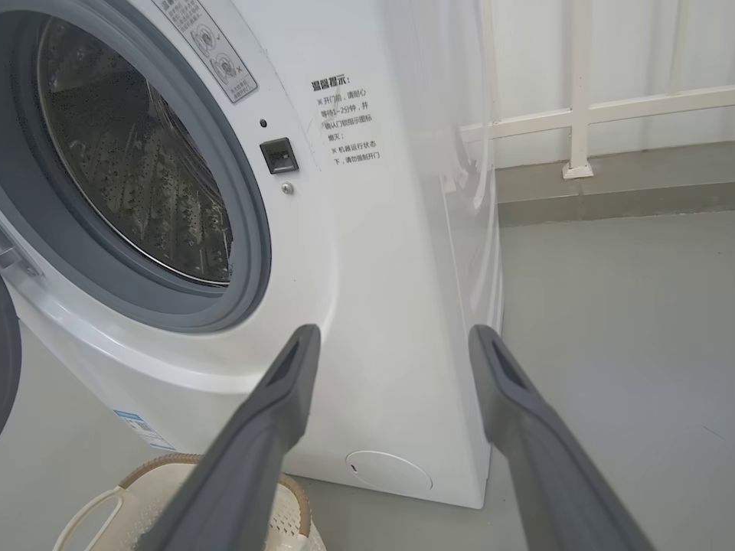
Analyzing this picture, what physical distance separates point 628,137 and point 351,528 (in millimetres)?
1083

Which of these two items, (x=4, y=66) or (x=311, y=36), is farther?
(x=4, y=66)

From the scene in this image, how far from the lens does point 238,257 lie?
320mm

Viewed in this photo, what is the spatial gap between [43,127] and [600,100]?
1032mm

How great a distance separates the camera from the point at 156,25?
0.745ft

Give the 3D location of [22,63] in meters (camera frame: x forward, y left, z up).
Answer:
(0.348, 0.326, 0.200)

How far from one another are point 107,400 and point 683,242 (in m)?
1.097

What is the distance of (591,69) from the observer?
2.664ft

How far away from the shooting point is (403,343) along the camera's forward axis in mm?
292

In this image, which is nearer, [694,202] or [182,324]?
[182,324]

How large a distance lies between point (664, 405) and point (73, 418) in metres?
1.083

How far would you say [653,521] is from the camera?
1.259 feet

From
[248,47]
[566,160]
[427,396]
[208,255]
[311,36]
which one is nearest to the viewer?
[311,36]

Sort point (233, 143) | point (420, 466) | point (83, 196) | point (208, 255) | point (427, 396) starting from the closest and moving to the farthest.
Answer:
1. point (233, 143)
2. point (427, 396)
3. point (420, 466)
4. point (83, 196)
5. point (208, 255)

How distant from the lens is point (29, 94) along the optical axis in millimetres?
377

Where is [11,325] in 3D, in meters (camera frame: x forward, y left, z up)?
(0.438, 0.417, -0.059)

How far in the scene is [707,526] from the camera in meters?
0.364

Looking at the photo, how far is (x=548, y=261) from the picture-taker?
80.9cm

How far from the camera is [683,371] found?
0.515 meters

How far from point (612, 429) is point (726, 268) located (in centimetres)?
43.3

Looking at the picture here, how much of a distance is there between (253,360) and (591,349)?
523mm

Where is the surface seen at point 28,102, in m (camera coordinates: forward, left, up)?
(0.382, 0.348, 0.178)

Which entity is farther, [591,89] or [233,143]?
[591,89]
